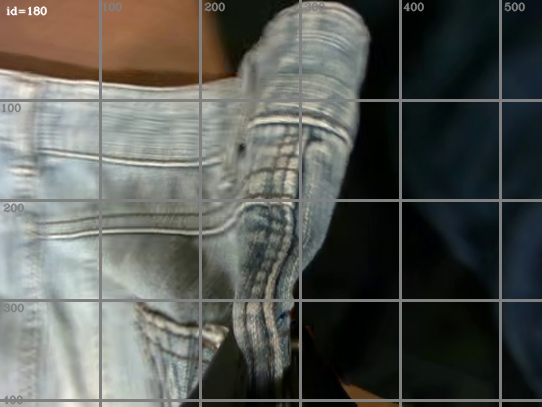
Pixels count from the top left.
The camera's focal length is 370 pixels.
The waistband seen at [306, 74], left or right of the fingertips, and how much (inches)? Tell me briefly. Should be 0.4 inches to the right.
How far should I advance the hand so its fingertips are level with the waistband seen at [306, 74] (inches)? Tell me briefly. Something like 1.7 inches.
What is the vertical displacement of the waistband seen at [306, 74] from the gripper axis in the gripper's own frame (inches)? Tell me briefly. The waistband seen at [306, 74] is 2.4 inches up.
